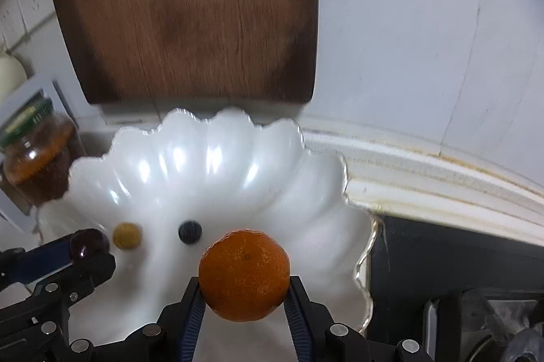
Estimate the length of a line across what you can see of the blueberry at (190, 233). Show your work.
True size: about 2.2 cm
Edge pixels: (190, 220), (190, 245)
Size in the image = 245 - 220 = 25 px
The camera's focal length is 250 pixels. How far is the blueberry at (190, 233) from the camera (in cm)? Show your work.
Distance from the camera = focal length * true size / size in the image = 250 * 2.2 / 25 = 22.0 cm
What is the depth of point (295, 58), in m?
0.162
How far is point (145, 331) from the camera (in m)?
0.075
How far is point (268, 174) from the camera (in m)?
0.242
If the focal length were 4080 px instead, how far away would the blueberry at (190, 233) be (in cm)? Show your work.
Distance from the camera = focal length * true size / size in the image = 4080 * 2.2 / 25 = 359.0 cm
